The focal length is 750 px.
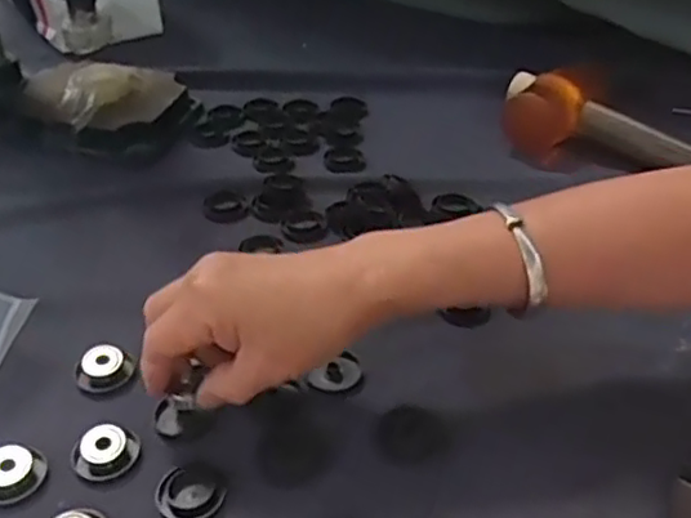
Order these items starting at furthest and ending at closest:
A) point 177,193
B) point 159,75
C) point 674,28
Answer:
point 674,28 > point 159,75 > point 177,193

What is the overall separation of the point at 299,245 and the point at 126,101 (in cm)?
22.4

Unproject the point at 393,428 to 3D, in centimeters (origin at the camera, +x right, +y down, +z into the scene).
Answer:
(2.6, 9.2, 40.9)

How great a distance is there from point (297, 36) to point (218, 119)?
21.8 cm

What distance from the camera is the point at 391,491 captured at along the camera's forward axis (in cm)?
38.0

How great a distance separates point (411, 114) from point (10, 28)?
49.0cm

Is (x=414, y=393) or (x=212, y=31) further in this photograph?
(x=212, y=31)

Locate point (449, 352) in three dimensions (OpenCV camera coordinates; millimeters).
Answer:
(60, 54, 436)

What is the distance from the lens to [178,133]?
646 mm

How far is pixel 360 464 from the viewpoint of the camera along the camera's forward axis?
0.392m

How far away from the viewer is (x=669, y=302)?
37.6 cm

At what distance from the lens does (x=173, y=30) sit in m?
0.855

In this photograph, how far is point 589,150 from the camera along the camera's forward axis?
2.092 feet

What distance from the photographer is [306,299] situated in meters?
0.352

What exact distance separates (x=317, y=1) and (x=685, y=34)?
44.6cm

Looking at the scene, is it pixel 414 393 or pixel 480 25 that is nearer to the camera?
pixel 414 393

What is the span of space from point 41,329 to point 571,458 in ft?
1.053

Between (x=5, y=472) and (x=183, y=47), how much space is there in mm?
594

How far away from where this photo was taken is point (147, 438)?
1.328 feet

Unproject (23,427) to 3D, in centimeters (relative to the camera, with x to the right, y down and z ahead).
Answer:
(-17.4, 9.1, 41.0)

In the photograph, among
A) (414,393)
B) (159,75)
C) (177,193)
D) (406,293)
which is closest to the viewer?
(406,293)

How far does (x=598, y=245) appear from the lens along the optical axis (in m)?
0.366
